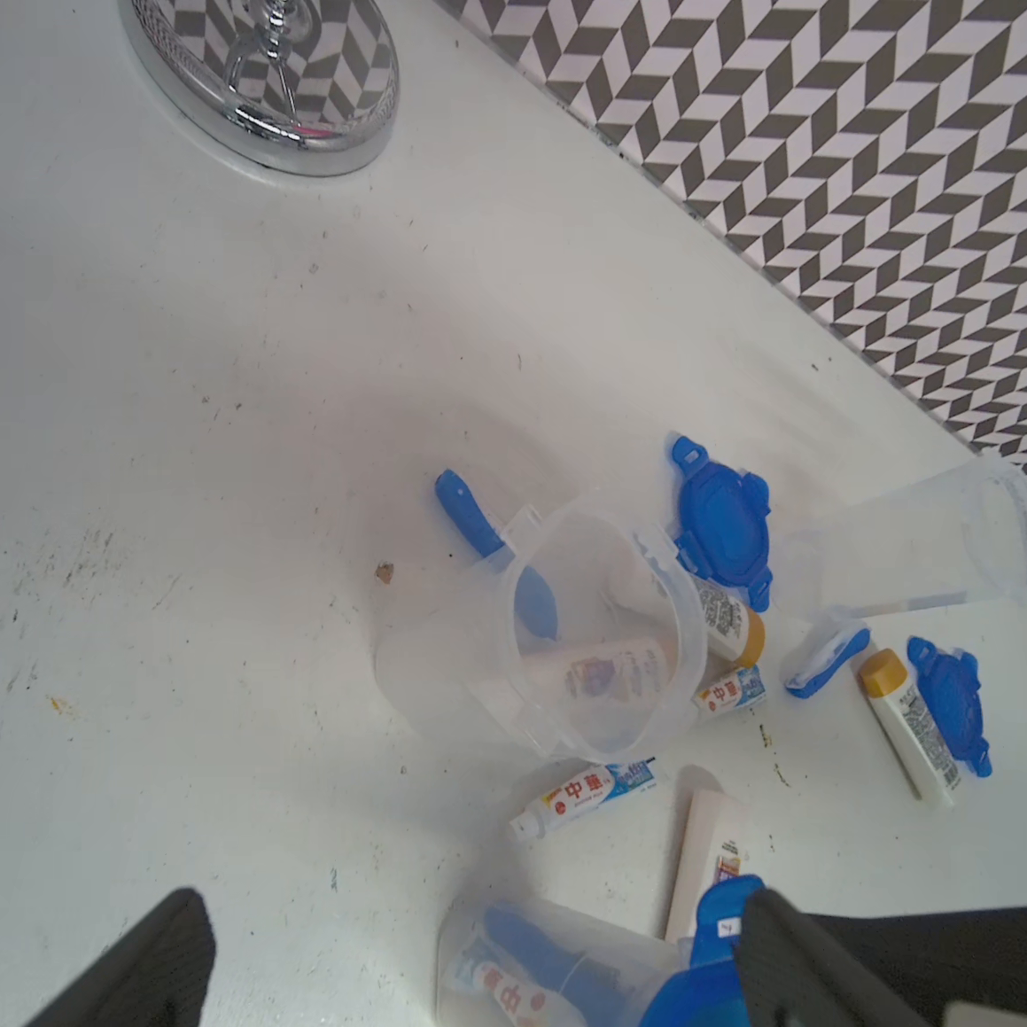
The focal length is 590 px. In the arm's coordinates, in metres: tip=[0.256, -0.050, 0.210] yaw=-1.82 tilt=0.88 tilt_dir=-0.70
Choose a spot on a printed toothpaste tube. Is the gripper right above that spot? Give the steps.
Printed toothpaste tube: at (500, 996)
Where the gripper would land: (238, 814)
Offset right in the image ≈ 0.099 m
Offset up in the image ≈ -0.065 m
Image right, in the arm's axes = (cos(yaw), sin(yaw)) = (cos(-1.82), sin(-1.82)) = (-0.247, -0.969)
Image up, in the arm's axes = (-sin(yaw), cos(yaw)) = (0.969, -0.247)
Move = offset right × image right + offset up × image up = 0.099 × (-0.247, -0.969) + (-0.065) × (0.969, -0.247) = (-0.087, -0.080) m
New position = tip + move = (0.256, -0.050) + (-0.087, -0.080) = (0.169, -0.130) m
Length of the move = √((-0.087)² + (-0.080)²) = 0.118 m
Lined up (within 0.02 m)? 0.118 ≥ 0.02, so no
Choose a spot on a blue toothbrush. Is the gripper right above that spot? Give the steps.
Blue toothbrush: at (542, 950)
Where the gripper would land: (238, 814)
Offset right in the image ≈ 0.110 m
Offset up in the image ≈ -0.046 m
Image right, in the arm's axes = (cos(yaw), sin(yaw)) = (cos(-1.82), sin(-1.82)) = (-0.247, -0.969)
Image up, in the arm's axes = (-sin(yaw), cos(yaw)) = (0.969, -0.247)
Move = offset right × image right + offset up × image up = 0.110 × (-0.247, -0.969) + (-0.046) × (0.969, -0.247) = (-0.072, -0.095) m
New position = tip + move = (0.256, -0.050) + (-0.072, -0.095) = (0.184, -0.145) m
Length of the move = √((-0.072)² + (-0.095)²) = 0.119 m
Lined up (within 0.02 m)? 0.119 ≥ 0.02, so no
